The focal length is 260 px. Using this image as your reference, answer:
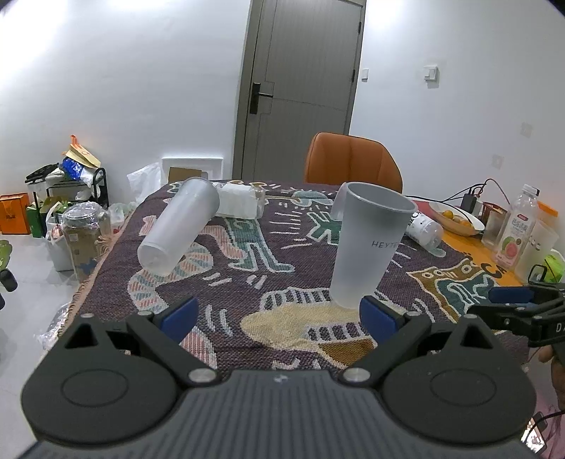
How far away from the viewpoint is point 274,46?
147.4cm

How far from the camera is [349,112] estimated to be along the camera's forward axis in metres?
1.824

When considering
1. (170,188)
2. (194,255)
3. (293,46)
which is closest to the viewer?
(194,255)

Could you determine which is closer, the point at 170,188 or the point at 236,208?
the point at 236,208

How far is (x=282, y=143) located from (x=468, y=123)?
50.42 inches

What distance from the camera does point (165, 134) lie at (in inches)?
62.66

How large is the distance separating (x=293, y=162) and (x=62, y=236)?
163.7 centimetres

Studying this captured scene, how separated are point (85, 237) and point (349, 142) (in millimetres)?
1332

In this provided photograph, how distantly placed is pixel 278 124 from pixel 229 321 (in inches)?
68.26

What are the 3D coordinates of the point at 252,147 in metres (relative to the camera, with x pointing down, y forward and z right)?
(-0.637, 1.793, -0.197)

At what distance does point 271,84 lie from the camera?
1.604m

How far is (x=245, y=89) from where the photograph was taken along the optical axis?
158.4 centimetres

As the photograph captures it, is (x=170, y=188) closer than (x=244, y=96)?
Yes

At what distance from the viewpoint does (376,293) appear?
0.345 meters

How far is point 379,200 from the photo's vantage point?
29.4 centimetres

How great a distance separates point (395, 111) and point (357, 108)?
463 millimetres

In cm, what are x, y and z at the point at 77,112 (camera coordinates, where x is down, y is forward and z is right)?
(-88.3, 129.4, -145.1)

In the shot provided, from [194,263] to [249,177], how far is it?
63.32 inches

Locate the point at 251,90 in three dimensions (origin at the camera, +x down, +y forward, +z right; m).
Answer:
(-1.000, 1.597, -0.196)

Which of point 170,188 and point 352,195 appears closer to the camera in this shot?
point 352,195

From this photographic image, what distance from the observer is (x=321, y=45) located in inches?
60.12

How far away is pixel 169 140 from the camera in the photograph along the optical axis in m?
1.618

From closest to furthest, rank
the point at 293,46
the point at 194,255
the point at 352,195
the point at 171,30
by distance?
the point at 352,195
the point at 194,255
the point at 171,30
the point at 293,46
